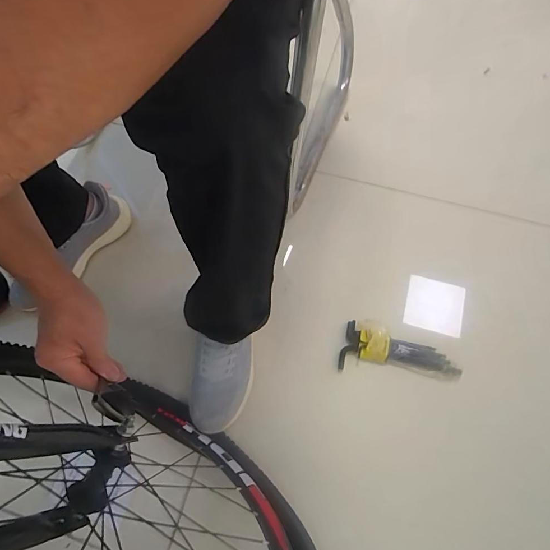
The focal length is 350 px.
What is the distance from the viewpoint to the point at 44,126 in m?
0.155

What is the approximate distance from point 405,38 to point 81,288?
93.82 inches

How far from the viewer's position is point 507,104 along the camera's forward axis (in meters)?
1.791

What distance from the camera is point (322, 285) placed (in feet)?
2.383

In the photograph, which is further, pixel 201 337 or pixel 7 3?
pixel 201 337

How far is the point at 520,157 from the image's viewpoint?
5.279 ft

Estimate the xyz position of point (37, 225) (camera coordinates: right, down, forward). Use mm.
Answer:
(-245, -50, 346)

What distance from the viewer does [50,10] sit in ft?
0.451

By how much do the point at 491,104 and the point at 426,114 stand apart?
1.180 ft

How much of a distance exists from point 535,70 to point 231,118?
6.354ft

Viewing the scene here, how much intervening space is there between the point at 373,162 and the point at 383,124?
0.241 meters

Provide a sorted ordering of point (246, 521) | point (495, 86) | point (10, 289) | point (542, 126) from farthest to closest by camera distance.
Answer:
point (495, 86) → point (542, 126) → point (10, 289) → point (246, 521)

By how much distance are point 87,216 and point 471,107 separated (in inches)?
81.92

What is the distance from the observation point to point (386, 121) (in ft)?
7.661

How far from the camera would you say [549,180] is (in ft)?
4.621

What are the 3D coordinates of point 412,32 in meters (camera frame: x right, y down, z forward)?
(0.766, -1.360, 2.116)

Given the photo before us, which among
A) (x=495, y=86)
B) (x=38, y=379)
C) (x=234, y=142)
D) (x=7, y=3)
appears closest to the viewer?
(x=7, y=3)

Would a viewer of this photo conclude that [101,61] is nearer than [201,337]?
Yes

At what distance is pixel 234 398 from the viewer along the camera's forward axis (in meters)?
0.562

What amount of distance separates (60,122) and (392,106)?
2437 mm

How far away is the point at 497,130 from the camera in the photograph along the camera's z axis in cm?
184.9

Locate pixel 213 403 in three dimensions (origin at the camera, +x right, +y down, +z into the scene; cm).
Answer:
(-10.0, 20.8, 54.8)

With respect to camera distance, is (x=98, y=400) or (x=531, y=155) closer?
(x=98, y=400)
